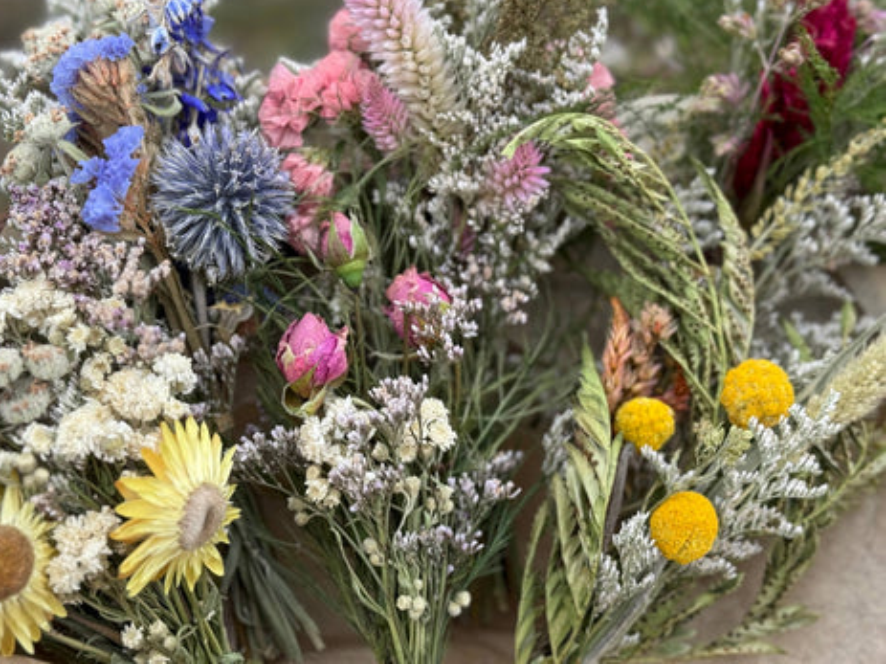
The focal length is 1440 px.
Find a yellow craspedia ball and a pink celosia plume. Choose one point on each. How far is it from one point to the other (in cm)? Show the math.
Yellow craspedia ball: at (756, 393), depth ≈ 49.5 cm
Pink celosia plume: at (395, 33), depth ≈ 50.1 cm
Gap in the image plane ≈ 17.6 cm
Depth gap = 50.1 - 49.5 = 0.6 cm
Distance = √(gap in the image plane² + depth gap²) = √(17.6² + 0.6²) = 17.6 cm
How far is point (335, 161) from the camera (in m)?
0.54
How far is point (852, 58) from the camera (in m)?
0.59
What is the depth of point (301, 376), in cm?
48.1
